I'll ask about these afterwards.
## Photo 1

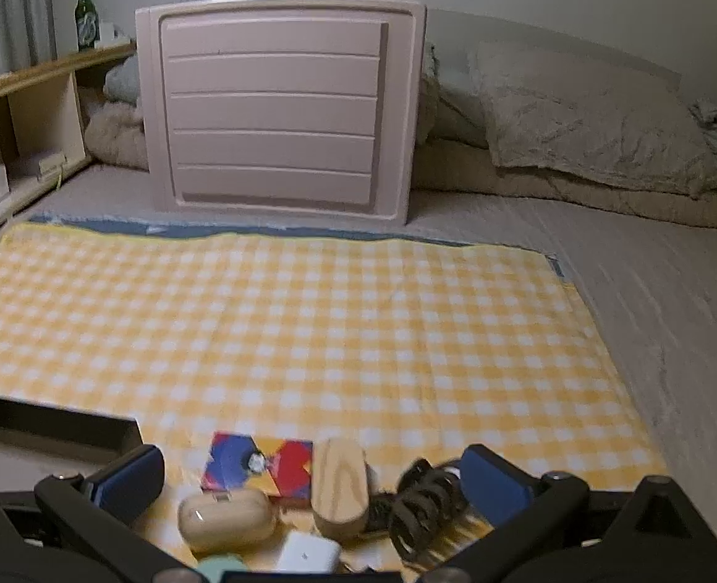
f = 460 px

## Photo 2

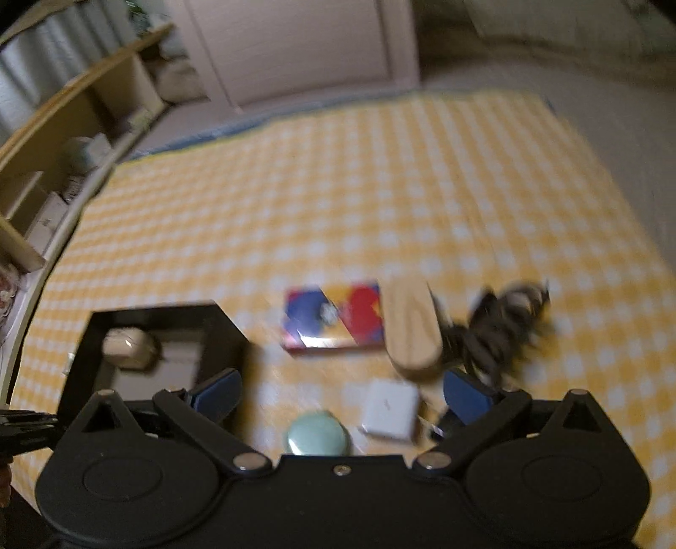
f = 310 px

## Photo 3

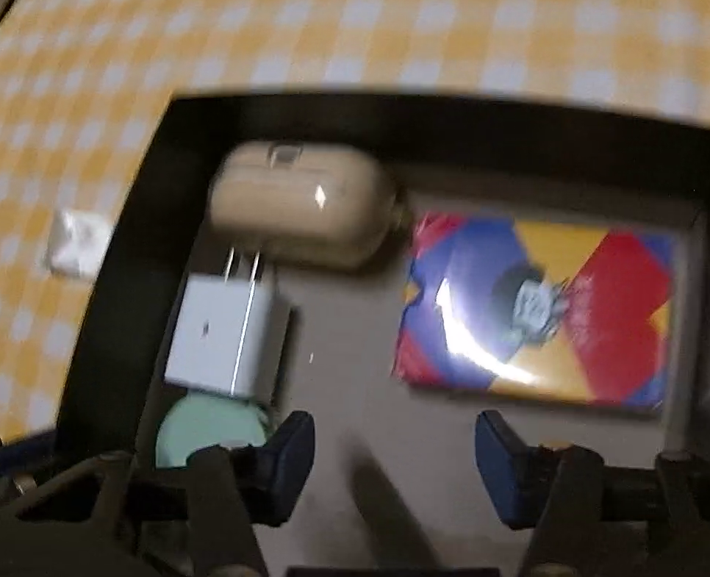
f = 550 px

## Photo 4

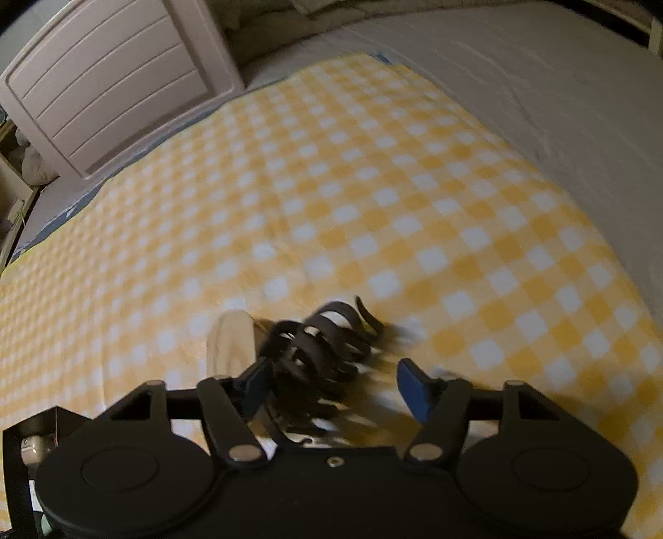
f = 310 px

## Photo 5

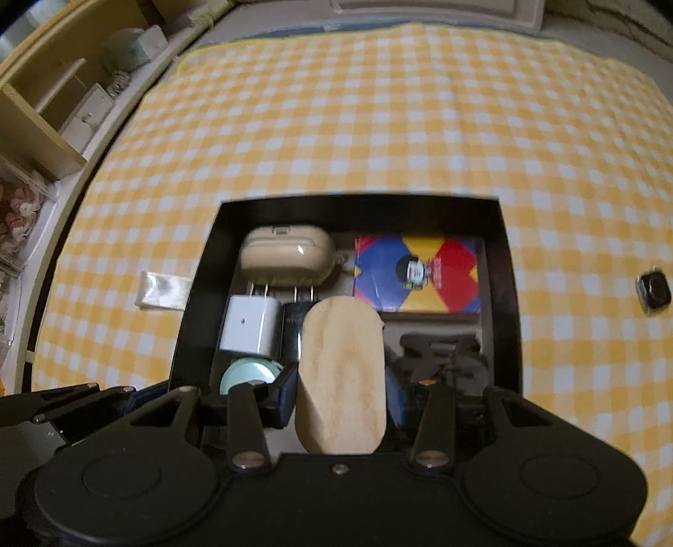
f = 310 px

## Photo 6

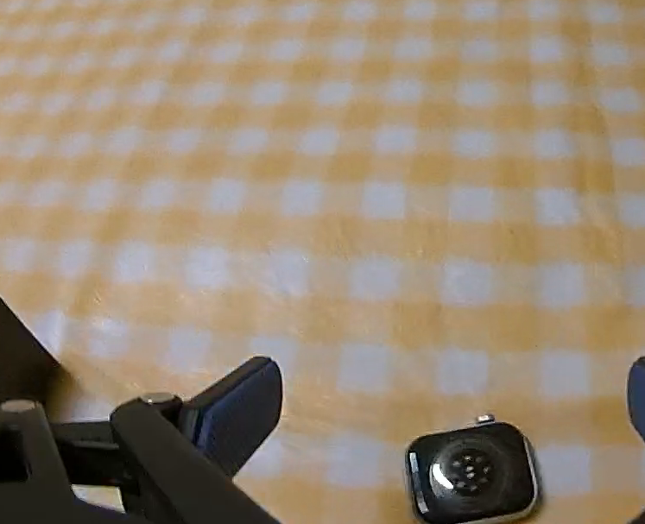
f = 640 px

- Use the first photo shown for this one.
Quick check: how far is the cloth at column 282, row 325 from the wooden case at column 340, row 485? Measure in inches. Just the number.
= 10.2
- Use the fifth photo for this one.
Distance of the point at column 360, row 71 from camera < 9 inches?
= No
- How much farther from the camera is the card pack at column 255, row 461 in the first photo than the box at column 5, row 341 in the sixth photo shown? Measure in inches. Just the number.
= 4.4
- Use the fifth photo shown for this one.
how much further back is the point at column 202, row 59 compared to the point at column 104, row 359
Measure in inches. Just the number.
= 7.0
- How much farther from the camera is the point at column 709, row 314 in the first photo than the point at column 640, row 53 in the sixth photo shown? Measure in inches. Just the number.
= 12.9
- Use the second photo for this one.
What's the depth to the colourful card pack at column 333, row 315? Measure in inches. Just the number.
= 11.2
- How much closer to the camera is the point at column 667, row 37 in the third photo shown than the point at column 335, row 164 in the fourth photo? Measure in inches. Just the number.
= 4.3
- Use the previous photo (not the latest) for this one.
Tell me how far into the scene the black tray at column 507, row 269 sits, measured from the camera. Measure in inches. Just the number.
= 6.5
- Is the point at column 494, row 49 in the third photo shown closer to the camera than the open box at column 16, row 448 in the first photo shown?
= Yes
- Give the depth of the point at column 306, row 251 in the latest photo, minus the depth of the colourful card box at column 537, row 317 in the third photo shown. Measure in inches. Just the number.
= 4.7
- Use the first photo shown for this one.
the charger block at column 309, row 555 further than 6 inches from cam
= Yes
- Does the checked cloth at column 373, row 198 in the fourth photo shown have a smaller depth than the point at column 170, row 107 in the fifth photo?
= Yes
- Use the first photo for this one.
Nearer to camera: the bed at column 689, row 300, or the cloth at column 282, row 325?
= cloth
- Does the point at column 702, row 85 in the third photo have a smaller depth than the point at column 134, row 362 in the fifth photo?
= Yes
